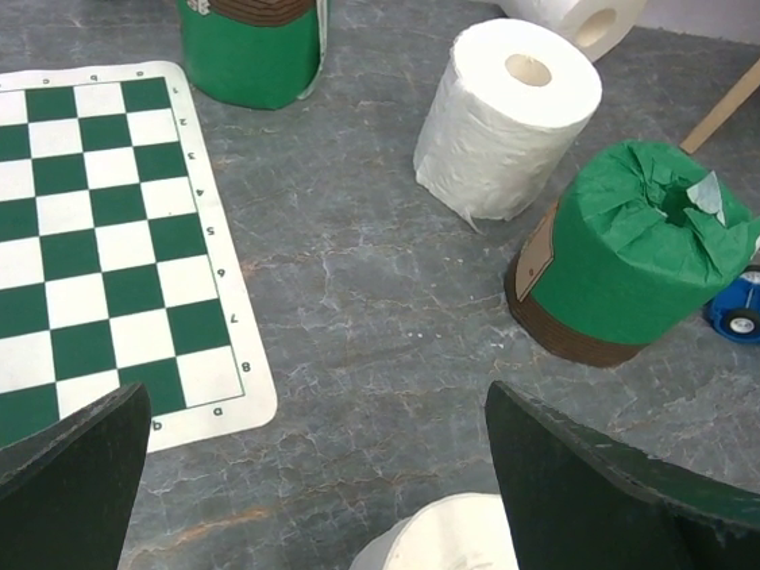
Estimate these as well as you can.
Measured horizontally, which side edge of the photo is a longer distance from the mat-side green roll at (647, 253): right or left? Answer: left
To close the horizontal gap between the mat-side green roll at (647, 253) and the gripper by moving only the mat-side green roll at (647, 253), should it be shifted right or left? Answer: left
